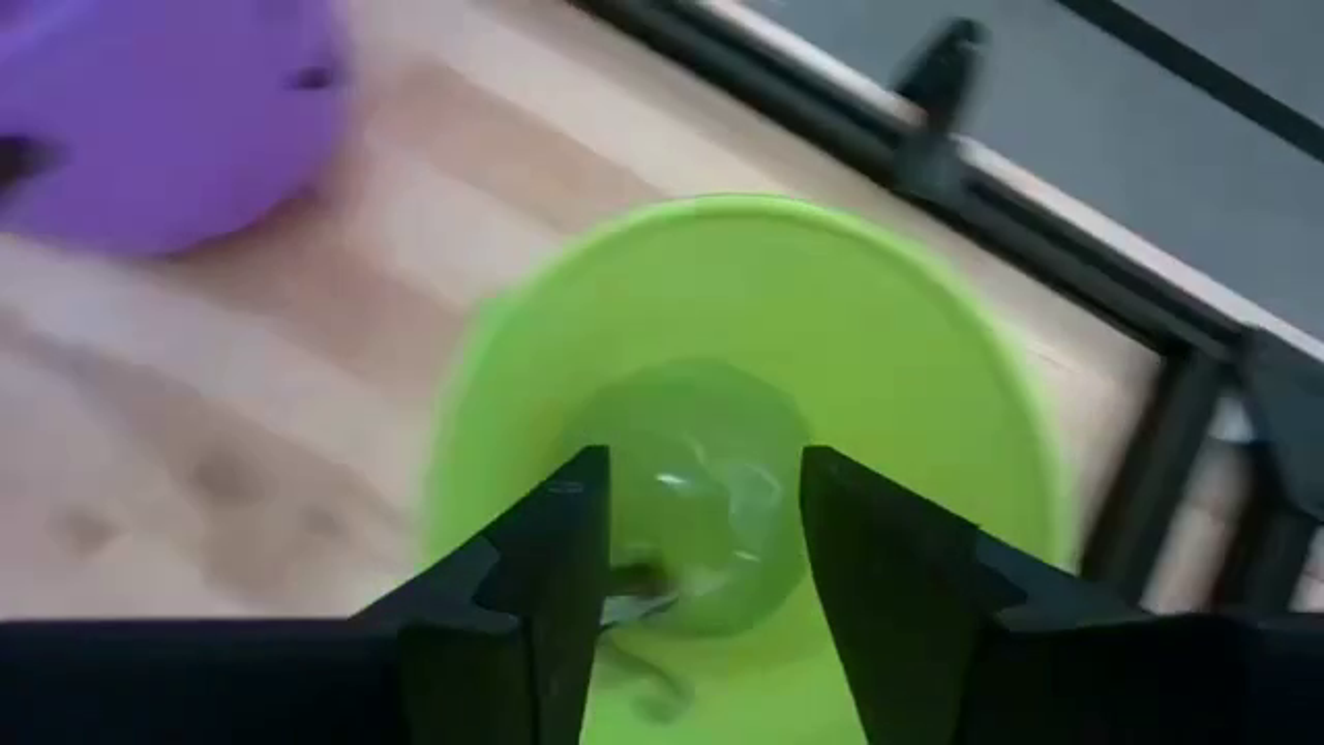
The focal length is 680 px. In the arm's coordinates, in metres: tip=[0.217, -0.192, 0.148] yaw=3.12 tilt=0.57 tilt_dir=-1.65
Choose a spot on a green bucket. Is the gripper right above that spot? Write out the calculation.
Green bucket: at (838, 363)
Spot straight below the gripper: (675, 498)
Offset right in the picture ≈ 0.046 m
Offset up in the picture ≈ 0.039 m
Picture right, in the arm's axes = (cos(yaw), sin(yaw)) = (cos(3.12), sin(3.12)) = (-1.000, 0.022)
Picture up, in the arm's axes = (-sin(yaw), cos(yaw)) = (-0.022, -1.000)
Move = offset right * picture right + offset up * picture up = 0.046 * (-1.000, 0.022) + 0.039 * (-0.022, -1.000) = (-0.047, -0.038) m
Goal = tip + move = (0.217, -0.192) + (-0.047, -0.038) = (0.170, -0.230) m
Length of the move = sqrt((-0.047)^2 + (-0.038)^2) = 0.060 m
Lined up (within 0.02 m)? 0.060 >= 0.02, so no
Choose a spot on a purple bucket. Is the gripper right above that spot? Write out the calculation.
Purple bucket: at (172, 96)
Spot straight below the gripper: (675, 498)
Offset right in the picture ≈ -0.135 m
Offset up in the picture ≈ 0.100 m
Picture right, in the arm's axes = (cos(yaw), sin(yaw)) = (cos(3.12), sin(3.12)) = (-1.000, 0.022)
Picture up, in the arm's axes = (-sin(yaw), cos(yaw)) = (-0.022, -1.000)
Move = offset right * picture right + offset up * picture up = -0.135 * (-1.000, 0.022) + 0.100 * (-0.022, -1.000) = (0.133, -0.103) m
Goal = tip + move = (0.217, -0.192) + (0.133, -0.103) = (0.350, -0.295) m
Length of the move = sqrt(0.133^2 + (-0.103)^2) = 0.168 m
Lined up (within 0.02 m)? 0.168 >= 0.02, so no
